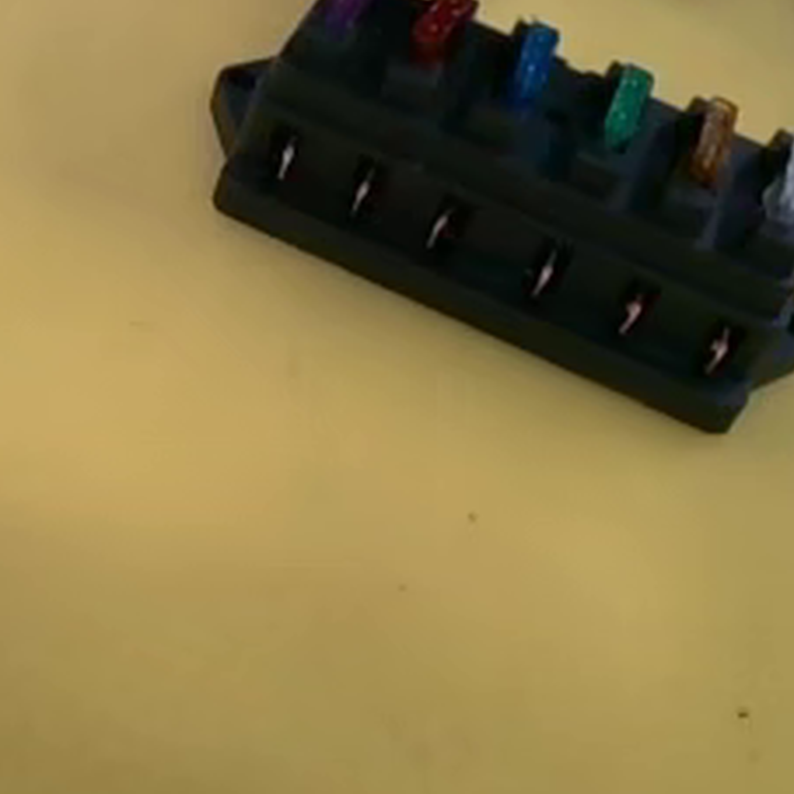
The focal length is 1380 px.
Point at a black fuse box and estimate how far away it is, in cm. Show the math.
Location: (459, 173)
Opposite edges: (470, 324), (574, 72)
Size in pixels = √((574 − 470)² + (324 − 72)²) = 273 px
Real size ≈ 4.7 cm
Distance from the camera = focal length × real size / size in pixels = 1380 × 4.7 / 273 = 23.8 cm
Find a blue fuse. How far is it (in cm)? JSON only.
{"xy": [536, 40], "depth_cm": 22.9}
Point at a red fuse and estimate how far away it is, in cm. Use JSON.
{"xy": [452, 5], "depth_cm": 22.8}
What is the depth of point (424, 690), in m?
0.190
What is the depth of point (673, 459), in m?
0.229
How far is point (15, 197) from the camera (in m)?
0.239
